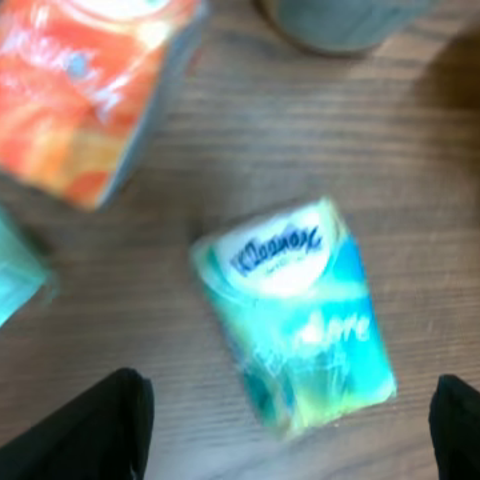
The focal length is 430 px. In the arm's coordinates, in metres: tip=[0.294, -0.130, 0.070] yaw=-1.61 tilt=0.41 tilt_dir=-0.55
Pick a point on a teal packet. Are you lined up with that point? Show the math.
Teal packet: at (279, 267)
Spot straight below the gripper: (257, 333)
Gap right in the picture ≈ 0.007 m
Gap up in the picture ≈ 0.021 m
Picture right, in the arm's axes = (cos(yaw), sin(yaw)) = (cos(-1.61), sin(-1.61)) = (-0.039, -0.999)
Picture up, in the arm's axes = (-sin(yaw), cos(yaw)) = (0.999, -0.039)
Move = gap right × picture right + gap up × picture up = 0.007 × (-0.039, -0.999) + 0.021 × (0.999, -0.039) = (0.021, -0.008) m
New position = tip + move = (0.294, -0.130) + (0.021, -0.008) = (0.315, -0.138) m
Distance to move = √(0.021² + (-0.008)²) = 0.022 m
Lined up (within 0.02 m)? 0.022 ≥ 0.02, so no
